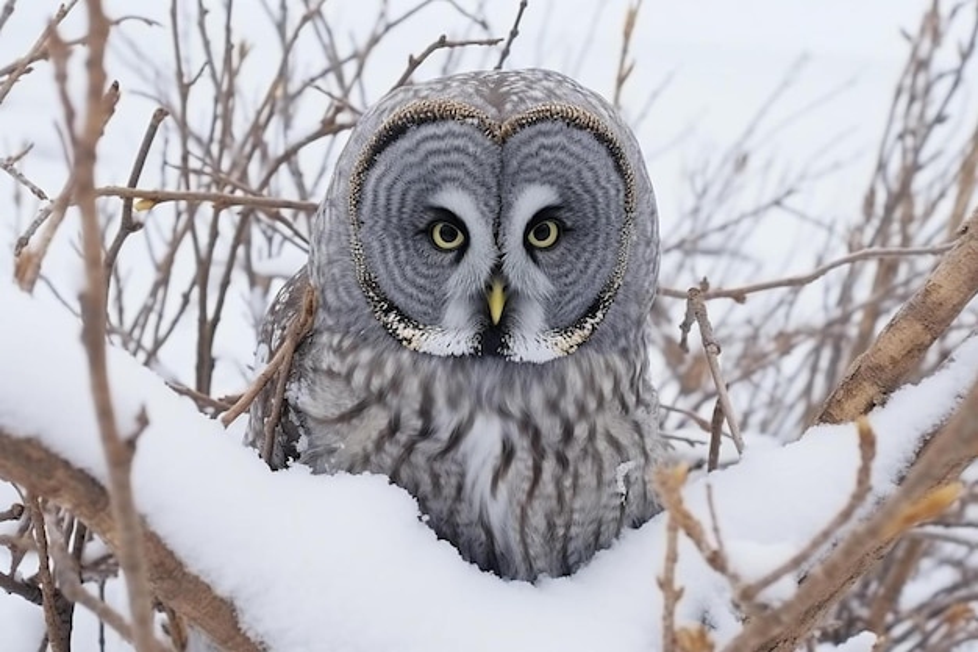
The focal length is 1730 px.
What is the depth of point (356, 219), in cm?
126.1
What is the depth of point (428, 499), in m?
1.27
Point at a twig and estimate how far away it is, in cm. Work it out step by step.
Position in the image: (810, 275)
Edge pixels: (663, 294), (950, 244)
Size in pixels = sqrt((950 - 663)^2 + (294 - 244)^2) = 291 px
True size: about 22.0 cm
Depth = focal length * true size / size in pixels = 1730 * 22.0 / 291 = 130.8 cm
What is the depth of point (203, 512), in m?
0.96
